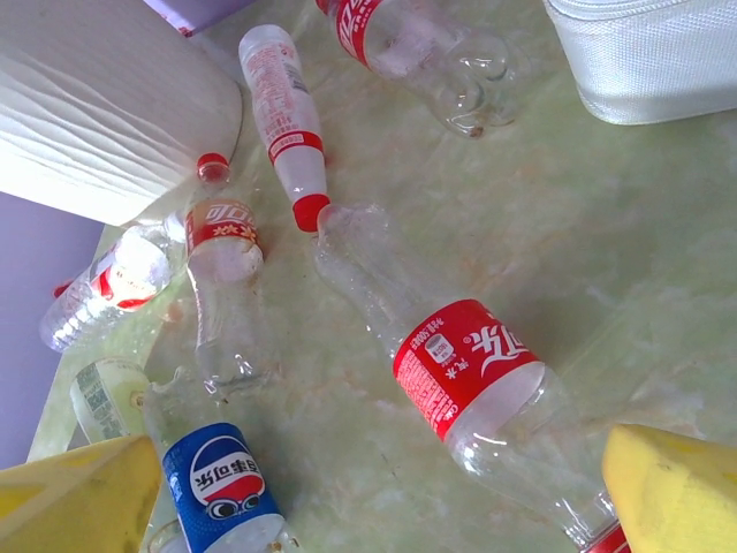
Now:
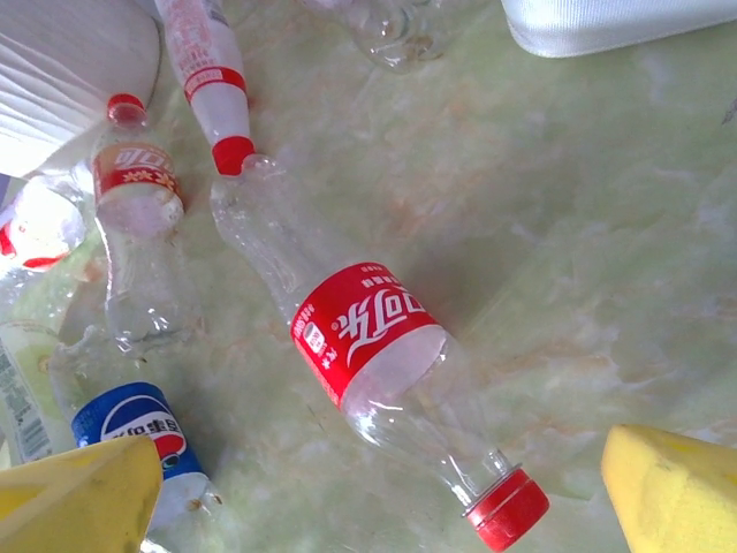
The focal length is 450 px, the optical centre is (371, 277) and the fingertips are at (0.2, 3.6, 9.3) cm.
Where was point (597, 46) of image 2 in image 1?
[671, 115]
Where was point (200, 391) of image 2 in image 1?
[276, 433]
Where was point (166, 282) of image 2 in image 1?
[248, 329]
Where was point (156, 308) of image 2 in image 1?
[241, 354]
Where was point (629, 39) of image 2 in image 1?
[704, 108]
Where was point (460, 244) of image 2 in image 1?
[533, 304]
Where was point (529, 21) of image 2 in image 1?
[602, 90]
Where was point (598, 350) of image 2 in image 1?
[682, 418]
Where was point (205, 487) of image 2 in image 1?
[281, 528]
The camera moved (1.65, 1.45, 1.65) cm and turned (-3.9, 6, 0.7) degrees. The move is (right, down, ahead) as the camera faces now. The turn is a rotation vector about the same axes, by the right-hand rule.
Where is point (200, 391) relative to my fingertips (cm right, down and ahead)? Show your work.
In image 1: (276, 433)
Lens distortion: small
Without the rotation = (276, 433) rotated by (3.9, -6, -0.7) degrees = (230, 405)
Disparity in x = 230 − 200 = 30 px
Pixels from centre = 230 − 371 = -141 px
Depth = (focal length × move right − pixels from centre × move ahead) / disparity = (450 × 1.65 − (-141) × 1.65) / 30 = (742.5 − (-232.65)) / 30 = 975.15 / 30 = 32.5 cm
Right of the camera = (x − centre x) × depth / focal length = (200 − 371) × 32.5 / 450 = -12.3 cm
Down from the camera = (y − centre y) × depth / focal length = (391 − 277) × 32.5 / 450 = 8.2 cm
Offset = (right, down, depth) − fingertips = (-12.3, 8.2, 32.5) − (0.2, 3.6, 9.3) = (-12.5, 4.6, 23.2) cm
Is that point where the fingertips would close? no
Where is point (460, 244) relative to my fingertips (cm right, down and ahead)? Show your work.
In image 1: (533, 304)
Lens distortion: small
Without the rotation = (533, 304) rotated by (3.9, -6, -0.7) degrees = (481, 271)
Disparity in y = 271 − 244 = 27 px
Pixels from centre = 271 − 277 = -6 px
Depth = (focal length × move down − pixels from centre × move ahead) / disparity = (450 × 1.45 − (-6) × 1.65) / 27 = (652.5 − (-9.9)) / 27 = 662.4 / 27 = 24.5 cm
Right of the camera = (x − centre x) × depth / focal length = (460 − 371) × 24.5 / 450 = 4.8 cm
Down from the camera = (y − centre y) × depth / focal length = (244 − 277) × 24.5 / 450 = -1.8 cm
Offset = (right, down, depth) − fingertips = (4.8, -1.8, 24.5) − (0.2, 3.6, 9.3) = (4.6, -5.4, 15.2) cm
Is that point where the fingertips would close? no
